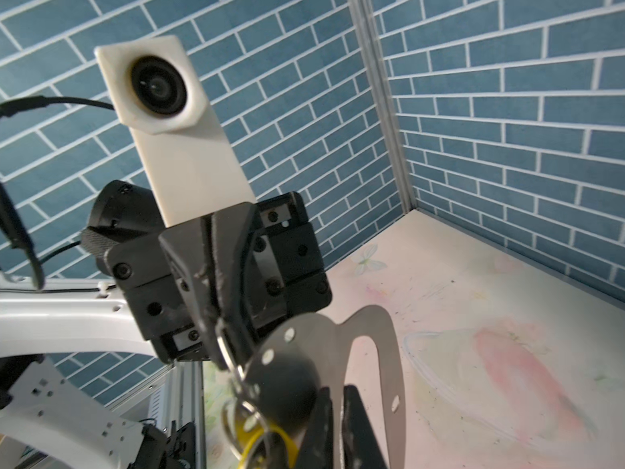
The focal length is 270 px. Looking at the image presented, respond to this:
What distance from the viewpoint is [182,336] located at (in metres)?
0.140

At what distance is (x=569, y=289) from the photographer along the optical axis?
434 millimetres

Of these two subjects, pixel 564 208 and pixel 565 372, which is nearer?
pixel 565 372

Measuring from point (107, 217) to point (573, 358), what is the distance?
0.578m

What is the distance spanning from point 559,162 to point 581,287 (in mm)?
213

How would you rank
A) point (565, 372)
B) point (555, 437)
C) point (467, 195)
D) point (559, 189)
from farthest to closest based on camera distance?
point (467, 195)
point (559, 189)
point (565, 372)
point (555, 437)

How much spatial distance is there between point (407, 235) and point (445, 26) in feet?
1.414

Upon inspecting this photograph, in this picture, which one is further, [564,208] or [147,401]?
[147,401]

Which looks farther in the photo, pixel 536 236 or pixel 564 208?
pixel 536 236

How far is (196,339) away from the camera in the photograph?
14.1 centimetres

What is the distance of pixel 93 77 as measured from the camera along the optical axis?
50.2 cm

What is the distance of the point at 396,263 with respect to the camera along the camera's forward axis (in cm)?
66.4

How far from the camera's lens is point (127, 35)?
0.500 metres

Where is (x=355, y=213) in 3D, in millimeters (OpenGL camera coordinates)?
(133, 54, -798)

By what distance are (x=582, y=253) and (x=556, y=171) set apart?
14.7 centimetres

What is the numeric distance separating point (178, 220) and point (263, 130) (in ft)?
1.754

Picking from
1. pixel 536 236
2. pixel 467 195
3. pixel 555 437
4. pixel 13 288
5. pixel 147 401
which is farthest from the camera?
pixel 147 401

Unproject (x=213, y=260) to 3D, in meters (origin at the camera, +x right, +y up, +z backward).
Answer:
(-0.035, -0.009, -0.100)

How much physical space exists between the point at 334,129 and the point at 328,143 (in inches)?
1.35

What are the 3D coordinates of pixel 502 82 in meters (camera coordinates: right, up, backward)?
(0.303, 0.225, -0.414)

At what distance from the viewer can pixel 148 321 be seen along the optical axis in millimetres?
132

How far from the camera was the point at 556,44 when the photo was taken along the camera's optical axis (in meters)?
0.330

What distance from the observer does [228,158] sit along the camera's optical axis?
0.141 m
